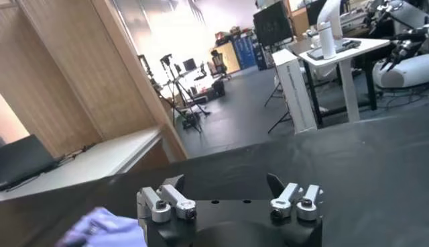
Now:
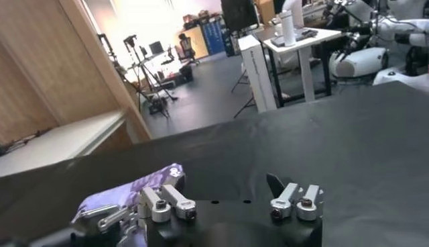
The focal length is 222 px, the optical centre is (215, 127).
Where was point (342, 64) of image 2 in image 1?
[389, 74]
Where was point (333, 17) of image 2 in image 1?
[376, 24]
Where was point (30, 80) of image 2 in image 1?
[79, 100]
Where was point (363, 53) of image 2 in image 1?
[414, 61]
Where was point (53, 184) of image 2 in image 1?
[96, 200]
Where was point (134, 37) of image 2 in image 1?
[169, 56]
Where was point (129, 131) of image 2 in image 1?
[165, 148]
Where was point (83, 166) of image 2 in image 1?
[123, 183]
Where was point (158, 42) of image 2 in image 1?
[191, 59]
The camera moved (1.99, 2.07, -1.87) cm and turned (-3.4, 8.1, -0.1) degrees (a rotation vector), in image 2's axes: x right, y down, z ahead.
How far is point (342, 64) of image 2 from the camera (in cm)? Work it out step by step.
Match in image 1: (389, 74)
Lens distortion: small
Corrected for the turn = (389, 74) rotated by (3.4, -8.1, 0.1) degrees = (345, 66)
Parallax in x = 345 - 342 = 3 px, too small to triangulate
Depth by eye ≈ 234.5 cm
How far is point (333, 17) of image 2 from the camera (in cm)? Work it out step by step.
Match in image 1: (376, 24)
Lens distortion: small
Corrected for the turn = (376, 24) rotated by (3.4, -8.1, 0.1) degrees = (336, 18)
Parallax in x = 336 - 333 = 3 px, too small to triangulate
Depth by eye ≈ 221.5 cm
